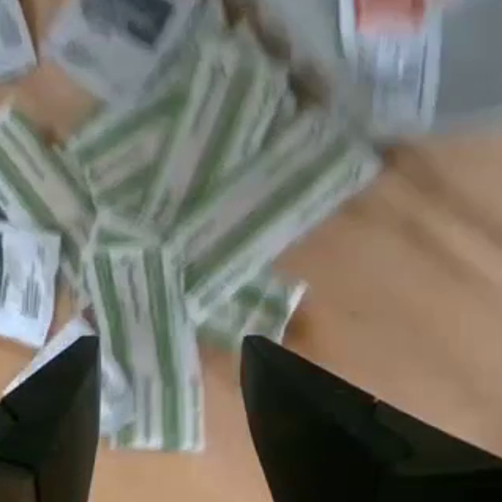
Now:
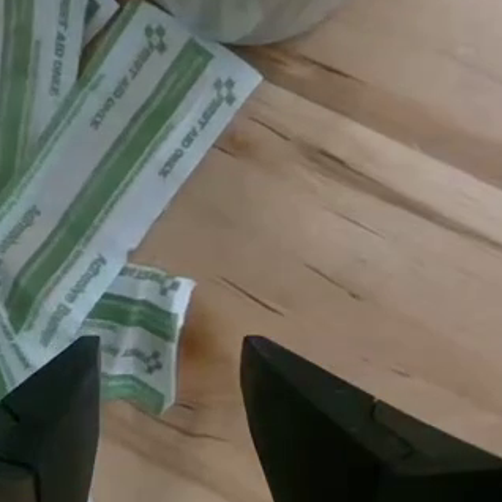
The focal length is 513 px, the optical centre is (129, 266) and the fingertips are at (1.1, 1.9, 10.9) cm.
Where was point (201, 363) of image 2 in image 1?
[302, 342]
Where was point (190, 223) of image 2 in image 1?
[312, 250]
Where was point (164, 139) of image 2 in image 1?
[307, 193]
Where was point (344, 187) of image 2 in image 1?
[422, 248]
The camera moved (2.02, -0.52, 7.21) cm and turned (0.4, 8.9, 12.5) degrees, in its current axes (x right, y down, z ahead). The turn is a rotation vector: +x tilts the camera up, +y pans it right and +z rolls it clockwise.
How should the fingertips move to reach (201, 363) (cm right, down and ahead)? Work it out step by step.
In image 1: (302, 342)
Lens distortion: small
With the camera's turn undone = (302, 342) rotated by (-0.4, -8.9, -12.5) degrees = (230, 313)
Shift in y = 313 - 363 = -50 px
Pixels from centre = 313 - 266 = 47 px
Depth = (focal length × move down - pixels from centre × move ahead) / shift = (513 × (-0.52) - 47 × 7.21) / (-50) = (-266.76 - 338.87) / (-50) = -605.63 / (-50) = 12.1 cm
Right of the camera = (x - centre x) × depth / focal length = (201 - 129) × 12.1 / 513 = 1.7 cm
Down from the camera = (y - centre y) × depth / focal length = (363 - 266) × 12.1 / 513 = 2.3 cm
Offset = (right, down, depth) - fingertips = (1.7, 2.3, 12.1) - (1.1, 1.9, 10.9) = (0.6, 0.4, 1.2) cm
Between the fingers? maybe
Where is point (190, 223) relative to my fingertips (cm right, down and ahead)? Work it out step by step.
In image 1: (312, 250)
Lens distortion: small
With the camera's turn undone = (312, 250) rotated by (-0.4, -8.9, -12.5) degrees = (220, 225)
Shift in x = 220 - 190 = 30 px
Pixels from centre = 220 - 129 = 91 px
Depth = (focal length × move right - pixels from centre × move ahead) / shift = (513 × 2.02 - 91 × 7.21) / 30 = (1036.26 - 656.11) / 30 = 380.15 / 30 = 12.7 cm
Right of the camera = (x - centre x) × depth / focal length = (190 - 129) × 12.7 / 513 = 1.5 cm
Down from the camera = (y - centre y) × depth / focal length = (223 - 266) × 12.7 / 513 = -1.1 cm
Offset = (right, down, depth) - fingertips = (1.5, -1.1, 12.7) - (1.1, 1.9, 10.9) = (0.4, -3.0, 1.8) cm
Between the fingers? no
